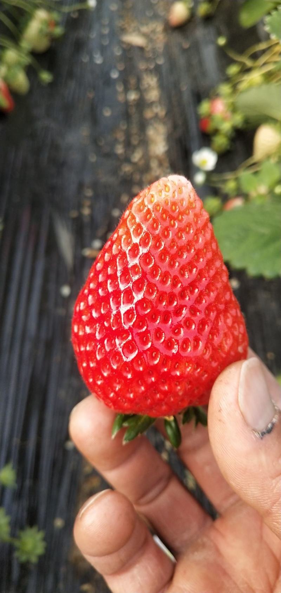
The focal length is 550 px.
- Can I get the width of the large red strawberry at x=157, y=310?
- 1.6 inches or so.
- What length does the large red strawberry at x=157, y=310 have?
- Approximately 2.4 inches.
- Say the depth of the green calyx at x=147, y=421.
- Around 5.7 inches.
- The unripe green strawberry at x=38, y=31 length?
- It comes to about 1.2 inches.
